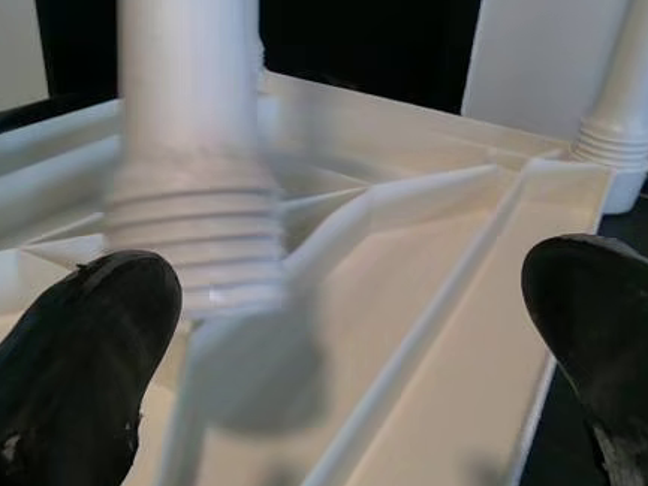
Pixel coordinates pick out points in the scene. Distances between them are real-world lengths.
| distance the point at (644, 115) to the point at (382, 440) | 273 millimeters |
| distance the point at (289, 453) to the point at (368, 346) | 62 millimeters |
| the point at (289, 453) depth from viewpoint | 197 millimeters |
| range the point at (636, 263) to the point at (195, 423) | 155 millimeters |
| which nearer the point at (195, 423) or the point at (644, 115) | The point at (195, 423) |
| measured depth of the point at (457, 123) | 436 millimeters |
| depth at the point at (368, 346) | 245 millimeters |
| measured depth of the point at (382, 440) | 206 millimeters |
